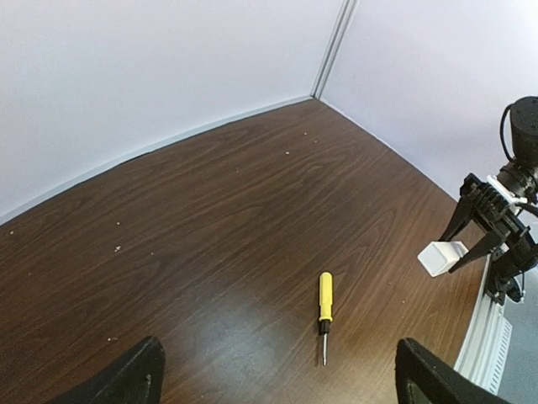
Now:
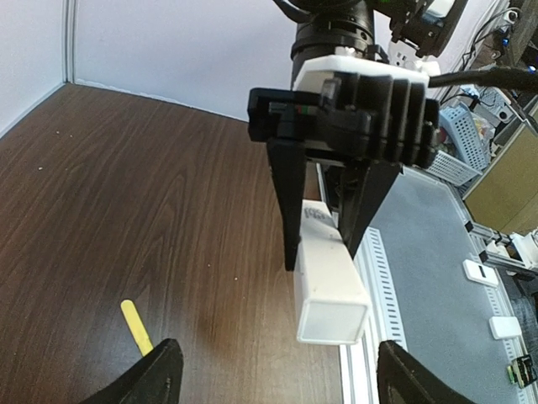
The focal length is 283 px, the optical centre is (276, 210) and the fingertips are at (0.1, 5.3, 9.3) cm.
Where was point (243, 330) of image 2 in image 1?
[392, 338]
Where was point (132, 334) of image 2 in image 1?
[319, 296]
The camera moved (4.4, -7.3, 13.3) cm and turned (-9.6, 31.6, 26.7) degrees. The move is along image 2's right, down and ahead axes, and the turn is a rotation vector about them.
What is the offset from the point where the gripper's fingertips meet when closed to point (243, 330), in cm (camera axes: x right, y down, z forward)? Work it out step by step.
Same point in image 1: (392, 338)
Lens distortion: significant, but it mostly cancels in the depth
Corrected for the turn = (392, 338) rotated by (9.6, -31.6, -26.7) degrees = (261, 253)
Parallax in y = 253 − 330 = -77 px
Pixels from centre = 253 − 210 = 43 px
Depth = (focal length × move down − pixels from centre × move ahead) / parallax = (283 × (-7.3) − 43 × 13.3) / (-77) = (-2065.9 − 571.9) / (-77) = -2637.8 / (-77) = 34.3 cm
Right of the camera ≈ -4.3 cm
Down from the camera ≈ 15.4 cm
Offset = (right, down, depth) − fingertips = (-4.3, 15.4, 34.3) − (0.1, 5.3, 9.3) = (-4.4, 10.1, 25.0) cm
Between the fingers? no
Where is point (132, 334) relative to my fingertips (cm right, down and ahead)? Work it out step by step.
Same point in image 1: (319, 296)
Lens distortion: too large to triangulate
Estimated depth ≈ 27.3 cm
Right of the camera ≈ -16.4 cm
Down from the camera ≈ 14.0 cm
Offset = (right, down, depth) − fingertips = (-16.4, 14.0, 27.3) − (0.1, 5.3, 9.3) = (-16.5, 8.7, 18.0) cm
Between the fingers? no
